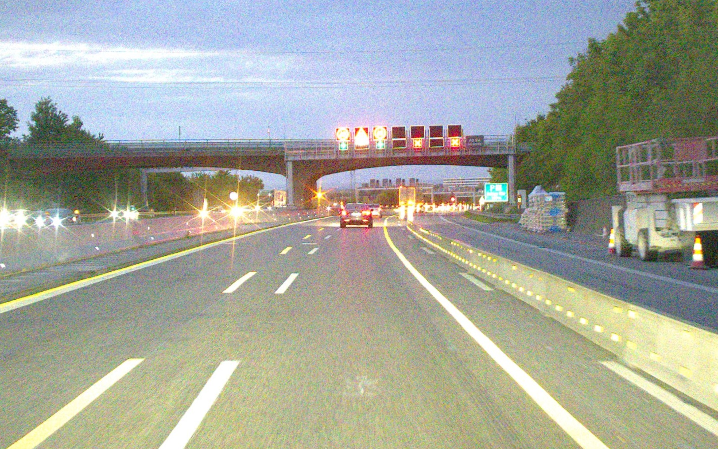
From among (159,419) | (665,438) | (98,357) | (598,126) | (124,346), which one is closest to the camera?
(665,438)

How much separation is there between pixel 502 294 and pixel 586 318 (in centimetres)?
732

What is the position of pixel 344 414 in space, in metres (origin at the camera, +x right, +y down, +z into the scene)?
(-0.10, 1.35, 10.88)

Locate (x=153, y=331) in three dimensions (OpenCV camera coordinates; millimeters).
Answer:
(-2379, 1227, 17541)

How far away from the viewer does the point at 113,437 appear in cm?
978

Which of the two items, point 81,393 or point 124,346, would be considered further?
point 124,346

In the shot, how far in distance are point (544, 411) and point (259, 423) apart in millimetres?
2150

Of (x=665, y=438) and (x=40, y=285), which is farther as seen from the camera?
(x=40, y=285)

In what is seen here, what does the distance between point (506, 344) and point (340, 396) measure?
14.3ft

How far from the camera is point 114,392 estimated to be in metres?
12.0

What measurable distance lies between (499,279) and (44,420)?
59.7 feet

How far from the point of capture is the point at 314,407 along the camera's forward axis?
11.3 metres

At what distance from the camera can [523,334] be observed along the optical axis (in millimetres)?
17269

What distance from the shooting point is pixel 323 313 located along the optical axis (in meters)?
20.3

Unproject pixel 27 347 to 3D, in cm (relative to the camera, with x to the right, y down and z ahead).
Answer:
(-341, 125, 1561)

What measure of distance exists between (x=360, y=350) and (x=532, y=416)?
4.90 meters

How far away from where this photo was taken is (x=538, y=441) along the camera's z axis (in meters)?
9.66

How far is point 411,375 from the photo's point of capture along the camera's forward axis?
43.6 ft

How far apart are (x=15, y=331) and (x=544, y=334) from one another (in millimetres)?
6063

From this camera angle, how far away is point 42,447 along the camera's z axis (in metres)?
9.35

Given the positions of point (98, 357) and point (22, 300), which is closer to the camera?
point (98, 357)

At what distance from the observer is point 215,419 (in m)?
10.6

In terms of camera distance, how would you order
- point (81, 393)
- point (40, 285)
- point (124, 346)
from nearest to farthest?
1. point (81, 393)
2. point (124, 346)
3. point (40, 285)
